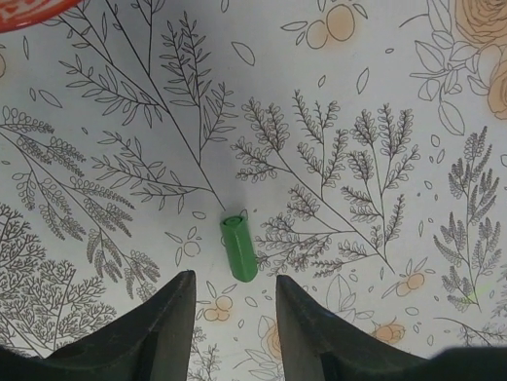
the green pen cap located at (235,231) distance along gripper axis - 31 mm
